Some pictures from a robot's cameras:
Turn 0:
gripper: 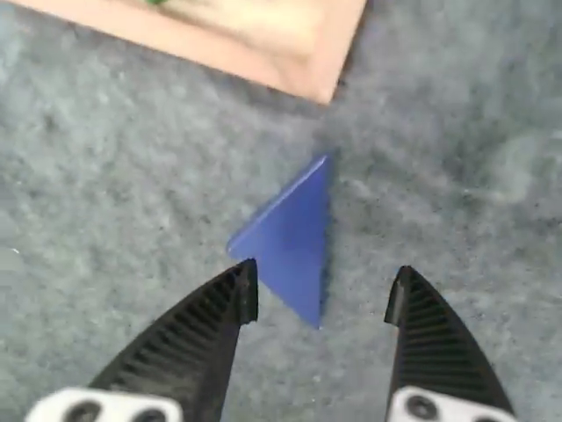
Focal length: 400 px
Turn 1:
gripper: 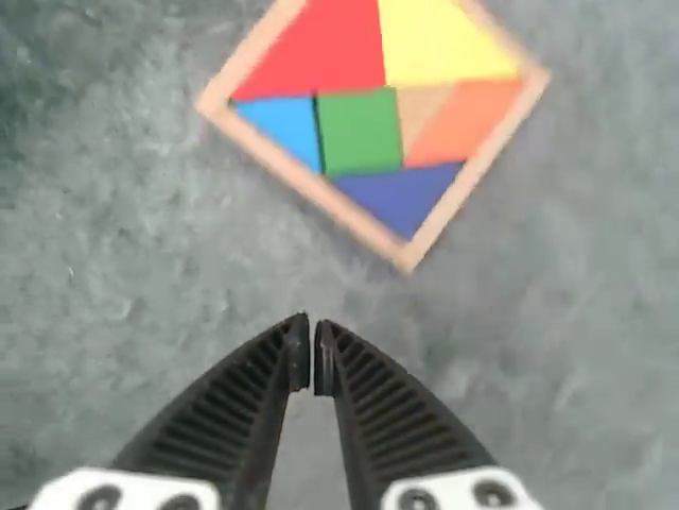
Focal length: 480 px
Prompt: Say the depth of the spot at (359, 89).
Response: 21.2 centimetres

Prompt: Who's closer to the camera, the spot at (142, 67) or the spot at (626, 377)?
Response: the spot at (142, 67)

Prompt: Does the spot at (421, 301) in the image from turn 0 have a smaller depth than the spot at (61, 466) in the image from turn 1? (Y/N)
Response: Y

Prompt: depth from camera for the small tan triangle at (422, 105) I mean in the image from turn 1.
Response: 21.9 centimetres

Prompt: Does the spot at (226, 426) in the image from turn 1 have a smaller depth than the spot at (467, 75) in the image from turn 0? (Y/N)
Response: Y

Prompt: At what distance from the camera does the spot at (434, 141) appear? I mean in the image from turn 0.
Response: 13.7 centimetres

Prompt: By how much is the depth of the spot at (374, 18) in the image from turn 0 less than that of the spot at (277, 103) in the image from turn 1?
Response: 8.4 centimetres

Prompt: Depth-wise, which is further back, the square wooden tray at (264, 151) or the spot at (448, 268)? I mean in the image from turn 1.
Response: the spot at (448, 268)

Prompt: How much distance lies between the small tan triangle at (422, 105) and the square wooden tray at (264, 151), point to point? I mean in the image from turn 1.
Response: 7.5 centimetres

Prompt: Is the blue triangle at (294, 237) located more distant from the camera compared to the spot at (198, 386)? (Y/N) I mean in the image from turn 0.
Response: Y

